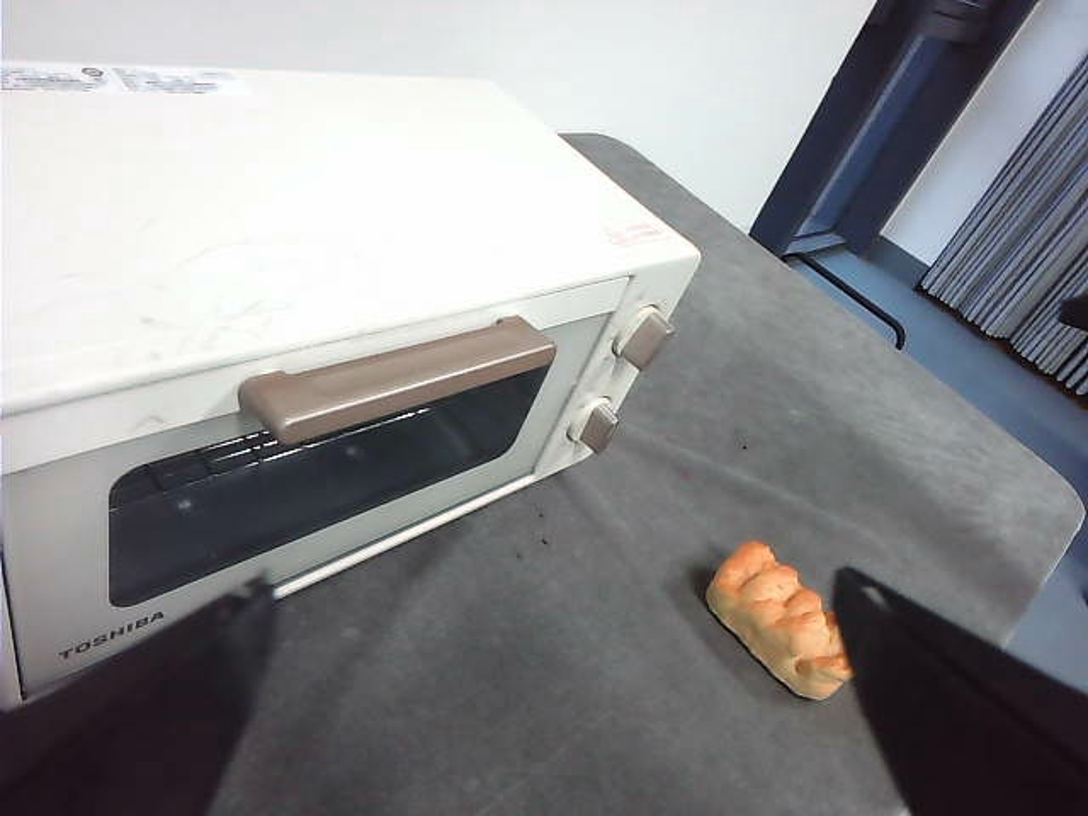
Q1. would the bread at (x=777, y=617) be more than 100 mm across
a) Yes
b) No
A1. b

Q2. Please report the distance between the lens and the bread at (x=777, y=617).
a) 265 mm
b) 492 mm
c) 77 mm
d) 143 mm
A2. b

